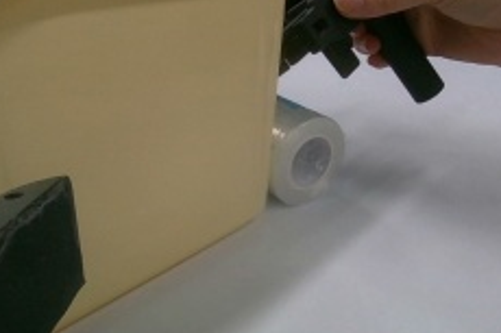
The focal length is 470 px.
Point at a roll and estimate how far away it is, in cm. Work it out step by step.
Pixel: (308, 142)
Edges: (304, 202), (310, 108)
Size in pixels = √((310 − 304)² + (202 − 108)²) = 94 px
True size ≈ 6.0 cm
Distance = focal length × true size ÷ size in pixels = 470 × 6.0 ÷ 94 = 30.0 cm
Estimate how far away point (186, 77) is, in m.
0.201
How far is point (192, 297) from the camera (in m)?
0.229
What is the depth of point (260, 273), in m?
0.246
